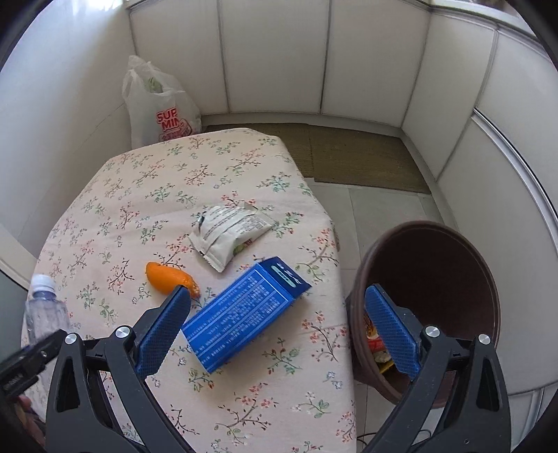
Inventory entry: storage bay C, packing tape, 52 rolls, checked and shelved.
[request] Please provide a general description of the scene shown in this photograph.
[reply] A robotic gripper with dark jaws and blue pads is positioned above a covered surface on which several small items are lying. A dark round container holding some items stands to the right, and pale cabinet panels line the background.
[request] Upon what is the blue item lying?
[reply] On the patterned white covering
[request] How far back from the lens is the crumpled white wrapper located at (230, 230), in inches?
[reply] 10.5 in
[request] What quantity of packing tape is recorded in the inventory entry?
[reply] The entry records 52 rolls of packing tape.
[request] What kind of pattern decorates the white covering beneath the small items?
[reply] The covering is decorated with a floral pattern of scrolling stems and leaves.
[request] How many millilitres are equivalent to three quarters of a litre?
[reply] 750 millilitres
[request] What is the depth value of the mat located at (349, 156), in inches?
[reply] 31.2 in
